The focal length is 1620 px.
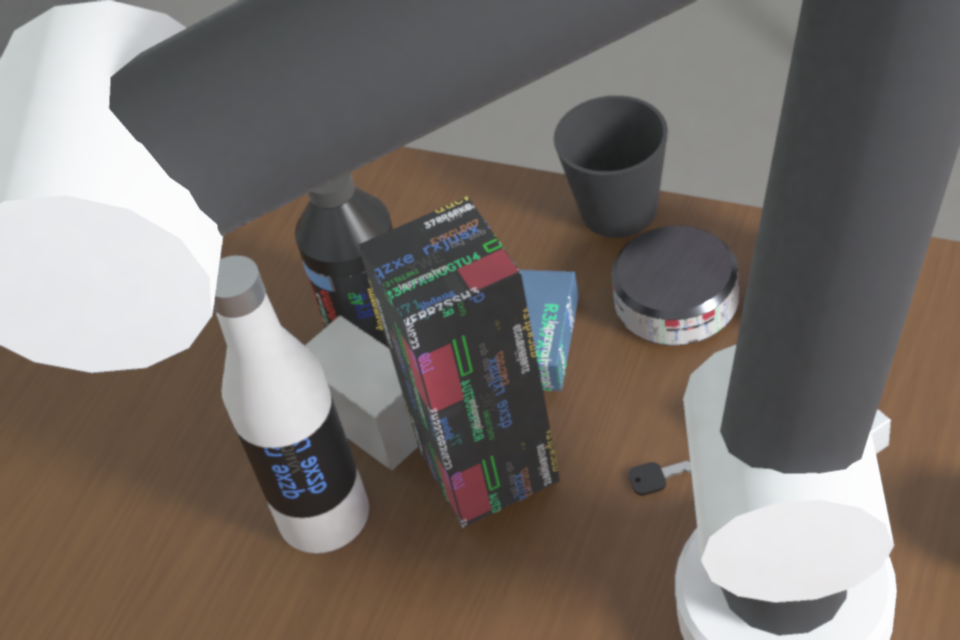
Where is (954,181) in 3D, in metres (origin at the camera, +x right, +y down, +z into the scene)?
(0.609, -0.178, 2.082)

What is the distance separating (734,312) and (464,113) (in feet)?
1.811

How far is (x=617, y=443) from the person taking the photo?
1.048m

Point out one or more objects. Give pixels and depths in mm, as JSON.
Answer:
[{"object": "bottle", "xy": [286, 418], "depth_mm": 923}, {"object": "box", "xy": [365, 391], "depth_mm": 1030}]

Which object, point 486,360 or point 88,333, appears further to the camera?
point 486,360

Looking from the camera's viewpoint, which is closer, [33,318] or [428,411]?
[33,318]

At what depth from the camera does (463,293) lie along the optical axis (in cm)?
87.9

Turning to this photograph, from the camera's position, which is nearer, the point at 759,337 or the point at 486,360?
the point at 759,337

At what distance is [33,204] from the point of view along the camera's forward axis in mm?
544

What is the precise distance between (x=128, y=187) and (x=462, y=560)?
50.8cm

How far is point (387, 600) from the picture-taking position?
99.7cm

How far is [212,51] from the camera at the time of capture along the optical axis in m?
0.563

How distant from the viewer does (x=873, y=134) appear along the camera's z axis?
2.021 ft

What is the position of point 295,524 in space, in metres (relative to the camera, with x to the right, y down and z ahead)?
(-0.114, 0.127, 1.005)

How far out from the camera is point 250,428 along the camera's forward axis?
93.0cm

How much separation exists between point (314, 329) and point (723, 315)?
288 millimetres

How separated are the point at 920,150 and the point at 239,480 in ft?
1.911

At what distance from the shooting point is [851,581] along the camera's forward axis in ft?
2.729
